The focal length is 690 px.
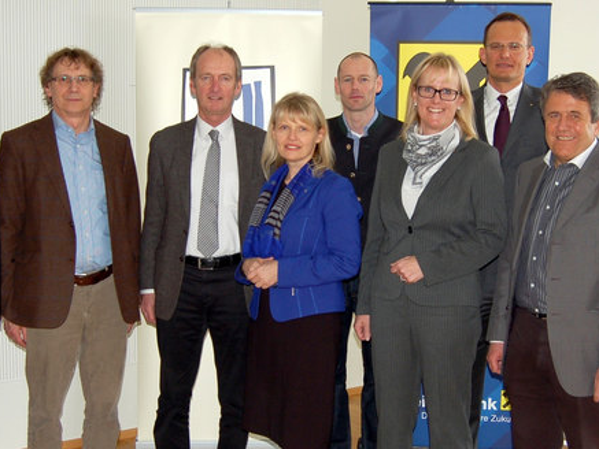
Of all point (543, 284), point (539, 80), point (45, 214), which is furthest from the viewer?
point (539, 80)

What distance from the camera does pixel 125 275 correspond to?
279 cm

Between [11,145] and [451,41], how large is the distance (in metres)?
2.19

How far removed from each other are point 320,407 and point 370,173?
3.70ft

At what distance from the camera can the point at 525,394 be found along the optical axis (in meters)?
2.26

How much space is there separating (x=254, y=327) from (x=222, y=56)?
1.14 metres

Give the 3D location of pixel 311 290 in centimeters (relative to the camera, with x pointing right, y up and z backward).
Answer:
(4, -23, -237)

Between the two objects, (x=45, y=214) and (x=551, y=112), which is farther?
(x=45, y=214)

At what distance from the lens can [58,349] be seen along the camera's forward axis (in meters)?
2.74

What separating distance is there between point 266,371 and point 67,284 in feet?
2.85

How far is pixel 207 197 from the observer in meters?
2.83

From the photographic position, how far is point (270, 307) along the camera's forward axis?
241 cm

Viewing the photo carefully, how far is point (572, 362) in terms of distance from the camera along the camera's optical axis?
2097mm

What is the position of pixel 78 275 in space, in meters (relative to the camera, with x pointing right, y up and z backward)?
(-0.87, -0.20, -2.74)

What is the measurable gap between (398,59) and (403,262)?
1.59m

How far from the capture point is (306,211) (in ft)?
7.80

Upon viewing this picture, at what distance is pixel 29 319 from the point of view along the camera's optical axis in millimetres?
2678

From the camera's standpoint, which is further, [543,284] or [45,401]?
[45,401]

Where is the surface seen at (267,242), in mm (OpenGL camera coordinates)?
(-110, -65, -2405)

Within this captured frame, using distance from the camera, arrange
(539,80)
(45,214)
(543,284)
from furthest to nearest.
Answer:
(539,80)
(45,214)
(543,284)

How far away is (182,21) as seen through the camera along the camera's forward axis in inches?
140

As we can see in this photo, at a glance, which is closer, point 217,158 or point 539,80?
point 217,158

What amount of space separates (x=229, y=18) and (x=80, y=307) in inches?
67.6
